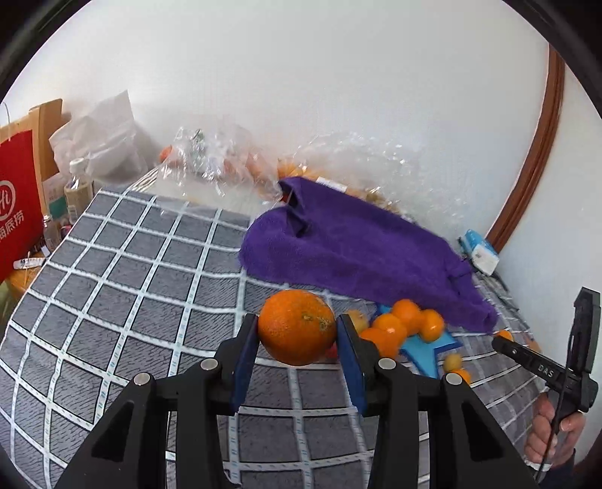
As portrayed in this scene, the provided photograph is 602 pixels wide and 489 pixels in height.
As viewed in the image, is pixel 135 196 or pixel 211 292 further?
pixel 135 196

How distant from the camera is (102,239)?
17.4 centimetres

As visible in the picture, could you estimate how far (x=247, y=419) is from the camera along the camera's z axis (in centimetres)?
11.7

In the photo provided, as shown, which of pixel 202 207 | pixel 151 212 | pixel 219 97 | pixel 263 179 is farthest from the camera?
pixel 219 97

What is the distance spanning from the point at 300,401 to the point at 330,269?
12.6 centimetres

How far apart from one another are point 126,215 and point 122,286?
0.101 metres

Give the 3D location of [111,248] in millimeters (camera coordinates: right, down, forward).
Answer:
(-182, -13, 172)

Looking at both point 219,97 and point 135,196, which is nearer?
point 135,196

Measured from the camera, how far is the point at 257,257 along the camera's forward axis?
21.3cm

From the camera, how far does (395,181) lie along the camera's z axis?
1.510 ft

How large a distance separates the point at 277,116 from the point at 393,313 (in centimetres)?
44.0

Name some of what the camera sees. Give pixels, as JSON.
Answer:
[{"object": "red bag", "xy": [17, 203]}]

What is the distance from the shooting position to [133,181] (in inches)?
15.13

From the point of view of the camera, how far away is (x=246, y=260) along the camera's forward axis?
8.39 inches

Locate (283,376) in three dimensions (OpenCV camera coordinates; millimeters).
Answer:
(-10, 82, 150)

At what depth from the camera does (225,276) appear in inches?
8.02

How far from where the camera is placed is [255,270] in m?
0.214

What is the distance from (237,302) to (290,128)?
0.411 m
